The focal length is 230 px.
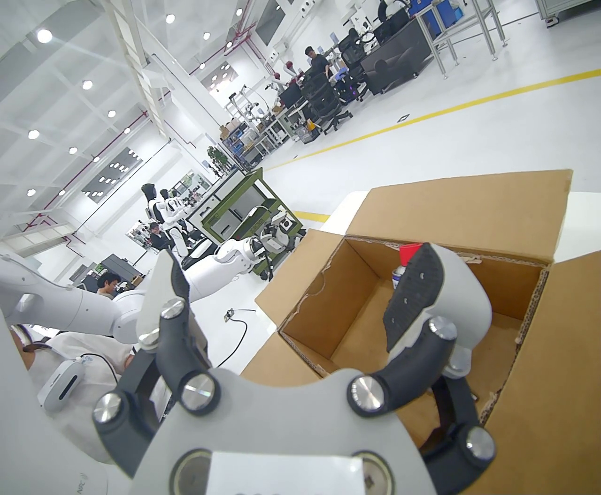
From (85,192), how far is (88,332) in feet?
23.71

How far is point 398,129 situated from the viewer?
244.8 cm

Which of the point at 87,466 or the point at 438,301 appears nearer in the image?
the point at 438,301

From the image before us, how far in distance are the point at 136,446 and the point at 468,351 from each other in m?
0.10

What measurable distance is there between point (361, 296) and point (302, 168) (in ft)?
12.36

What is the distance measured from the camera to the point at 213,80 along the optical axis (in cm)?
617.4

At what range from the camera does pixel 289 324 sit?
41.7 cm

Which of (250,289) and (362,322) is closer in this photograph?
(362,322)

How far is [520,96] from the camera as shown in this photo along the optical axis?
141.4cm

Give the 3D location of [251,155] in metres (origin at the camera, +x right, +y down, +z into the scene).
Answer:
(-1.131, -2.324, 6.245)

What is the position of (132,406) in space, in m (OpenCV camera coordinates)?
(-0.045, 0.048, 0.060)

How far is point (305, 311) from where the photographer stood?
43.1cm

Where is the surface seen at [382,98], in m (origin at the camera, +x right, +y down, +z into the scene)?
(1.485, -2.305, 3.565)

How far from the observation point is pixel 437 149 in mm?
1733

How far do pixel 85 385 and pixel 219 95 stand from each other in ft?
24.23

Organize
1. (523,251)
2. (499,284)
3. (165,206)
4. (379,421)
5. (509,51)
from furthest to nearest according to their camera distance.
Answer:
(165,206) → (509,51) → (499,284) → (523,251) → (379,421)

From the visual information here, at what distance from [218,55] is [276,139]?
290.1 centimetres

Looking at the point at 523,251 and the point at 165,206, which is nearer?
the point at 523,251

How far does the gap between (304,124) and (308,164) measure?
1.46 metres

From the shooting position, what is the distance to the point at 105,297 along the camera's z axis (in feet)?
1.72

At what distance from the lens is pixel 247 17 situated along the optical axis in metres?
5.45

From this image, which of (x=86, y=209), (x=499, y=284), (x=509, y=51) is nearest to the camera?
(x=499, y=284)

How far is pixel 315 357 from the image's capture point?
1.262 ft
